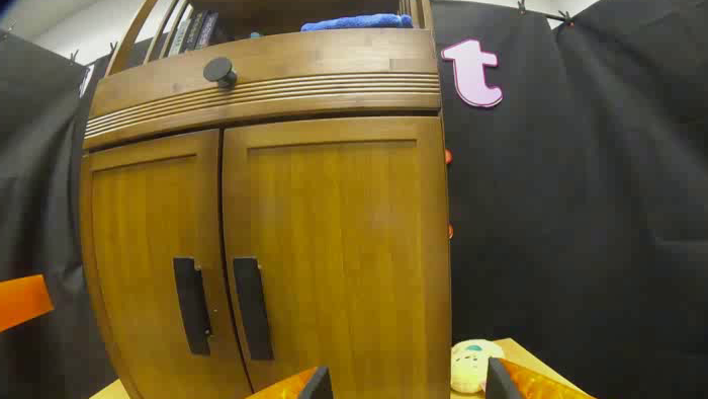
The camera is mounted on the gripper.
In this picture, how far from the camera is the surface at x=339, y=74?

0.408 m

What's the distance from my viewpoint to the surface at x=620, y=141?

0.756 m

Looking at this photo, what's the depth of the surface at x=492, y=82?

0.998 m

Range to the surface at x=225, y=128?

0.413 m

